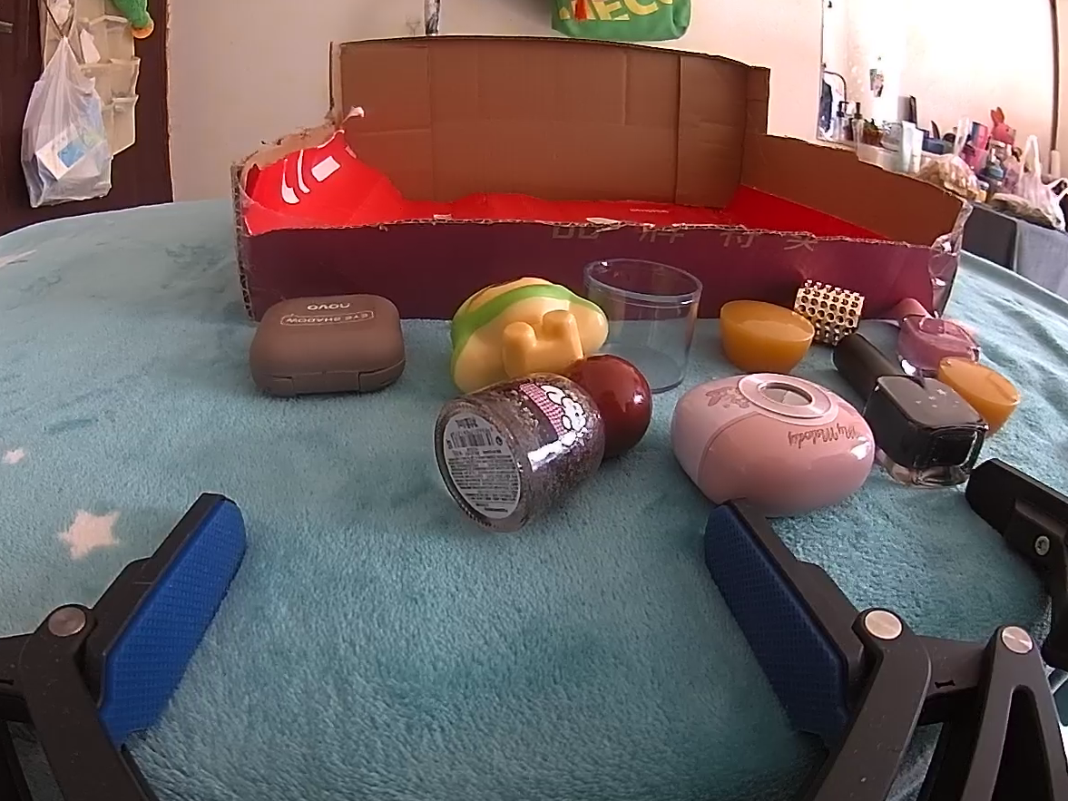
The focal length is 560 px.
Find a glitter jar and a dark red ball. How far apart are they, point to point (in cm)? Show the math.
Glitter jar: at (523, 448), depth ≈ 10.4 cm
Dark red ball: at (616, 390), depth ≈ 12.9 cm
Gap across the image ≈ 2.6 cm
Depth gap = 12.9 − 10.4 = 2.5 cm
Straight-line distance = √(gap across the image² + depth gap²) = √(2.6² + 2.5²) = 3.6 cm
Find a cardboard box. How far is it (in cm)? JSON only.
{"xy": [476, 271], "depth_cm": 20.6}
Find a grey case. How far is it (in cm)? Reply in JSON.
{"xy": [326, 355], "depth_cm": 15.9}
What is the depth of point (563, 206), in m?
0.430
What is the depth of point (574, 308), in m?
0.154
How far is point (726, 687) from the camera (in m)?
0.073
